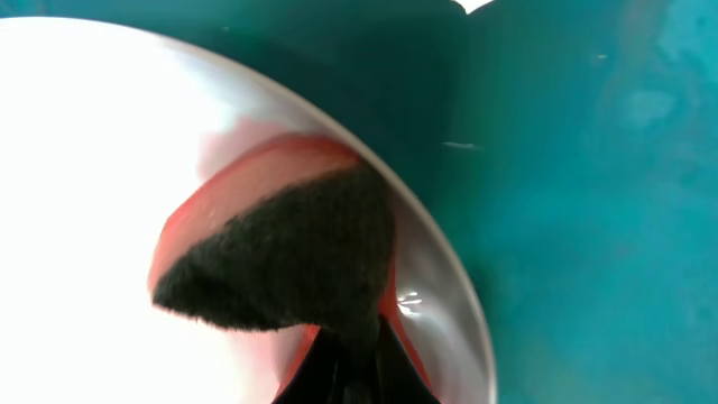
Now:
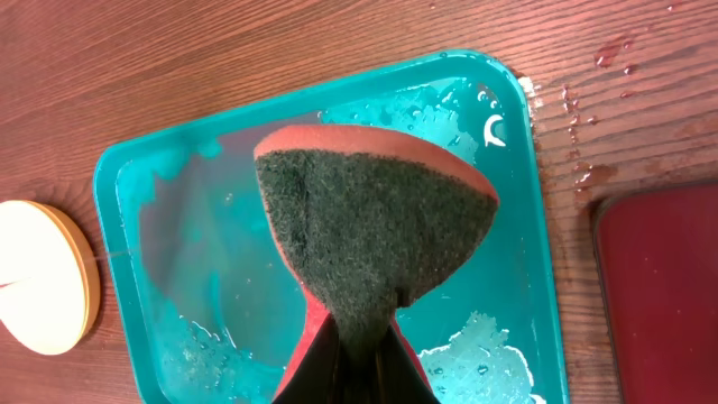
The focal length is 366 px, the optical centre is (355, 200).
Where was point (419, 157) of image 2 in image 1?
moved
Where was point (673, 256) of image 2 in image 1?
out of view
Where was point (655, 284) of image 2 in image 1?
out of view
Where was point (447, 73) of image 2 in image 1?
out of view
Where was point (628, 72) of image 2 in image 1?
out of view
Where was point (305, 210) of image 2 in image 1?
moved
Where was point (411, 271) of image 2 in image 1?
moved
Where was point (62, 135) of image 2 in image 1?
out of view
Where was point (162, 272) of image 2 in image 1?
out of view
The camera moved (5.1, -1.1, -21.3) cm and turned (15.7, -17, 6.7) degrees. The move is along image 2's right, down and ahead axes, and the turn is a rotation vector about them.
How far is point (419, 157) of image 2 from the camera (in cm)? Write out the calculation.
Same point in image 1: it moved, so can't triangulate
Depth ≈ 7.8 cm
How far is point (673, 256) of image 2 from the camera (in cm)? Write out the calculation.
Same point in image 1: out of view, so can't triangulate
Depth ≈ 22.1 cm
